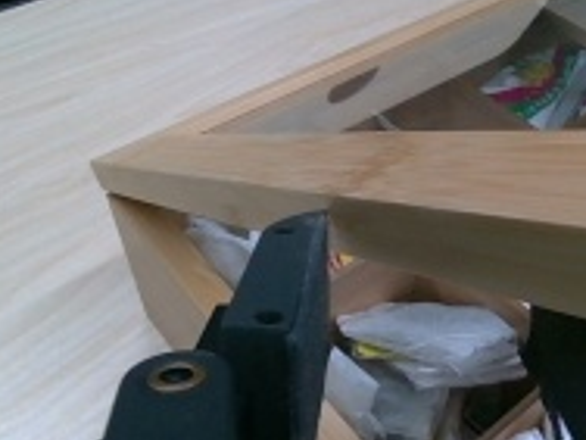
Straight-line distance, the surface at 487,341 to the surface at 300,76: 0.142 metres.
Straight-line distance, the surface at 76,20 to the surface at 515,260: 0.450 metres.
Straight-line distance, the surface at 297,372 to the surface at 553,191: 0.037 metres.
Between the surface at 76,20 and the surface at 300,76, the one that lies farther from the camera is the surface at 76,20.
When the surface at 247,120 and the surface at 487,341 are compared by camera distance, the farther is the surface at 247,120.
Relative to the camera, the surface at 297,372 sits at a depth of 0.078 metres.
